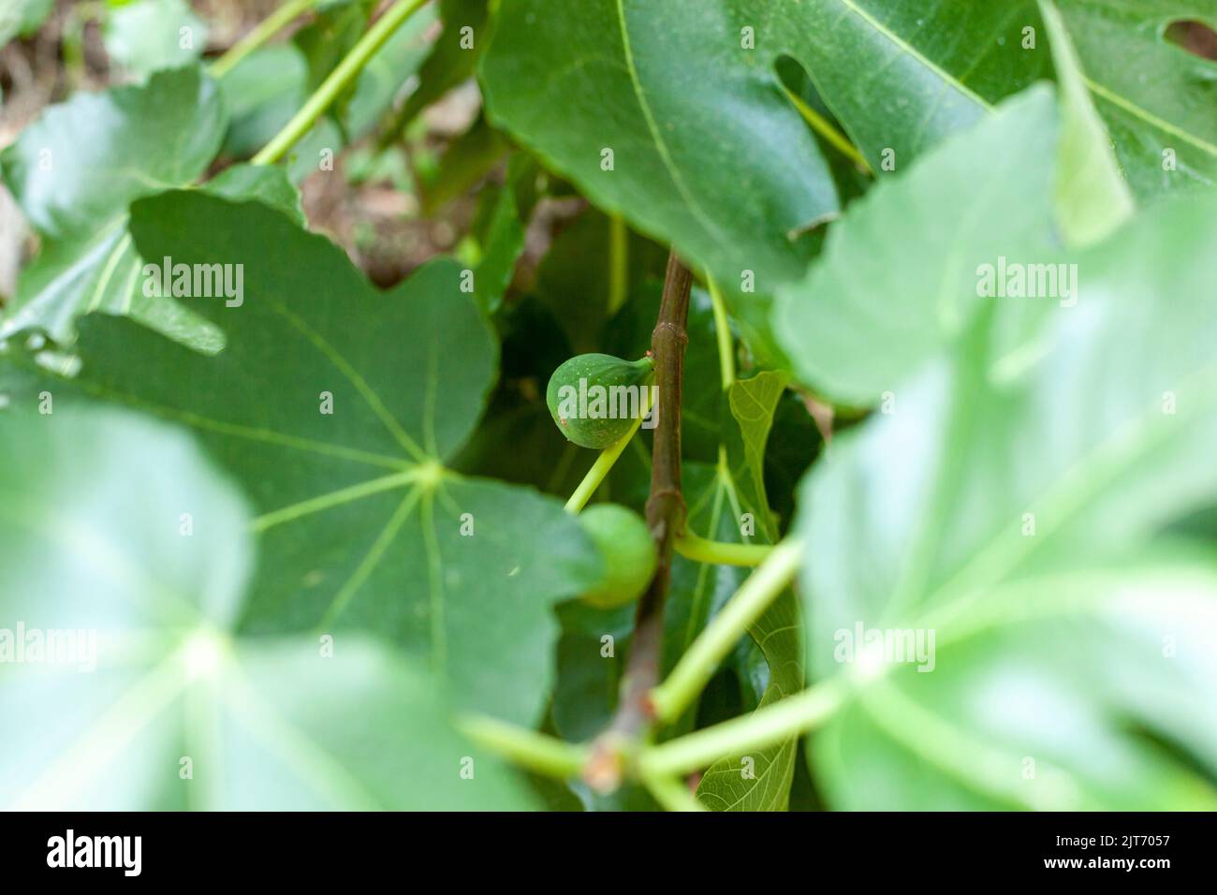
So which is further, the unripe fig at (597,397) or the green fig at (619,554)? The unripe fig is more distant.
